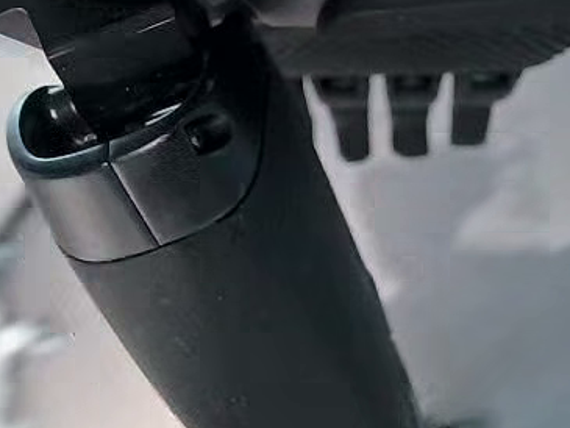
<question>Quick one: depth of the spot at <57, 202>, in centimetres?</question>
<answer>Around 8.1 cm.</answer>
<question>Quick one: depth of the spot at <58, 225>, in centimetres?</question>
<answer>Around 8.5 cm.</answer>
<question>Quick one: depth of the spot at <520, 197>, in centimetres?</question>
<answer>Around 53.6 cm.</answer>
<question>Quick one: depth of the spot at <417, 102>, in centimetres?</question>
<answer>Around 13.8 cm.</answer>
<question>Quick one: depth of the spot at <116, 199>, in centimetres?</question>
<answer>Around 7.8 cm.</answer>
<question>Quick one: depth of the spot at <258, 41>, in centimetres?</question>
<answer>Around 7.7 cm.</answer>
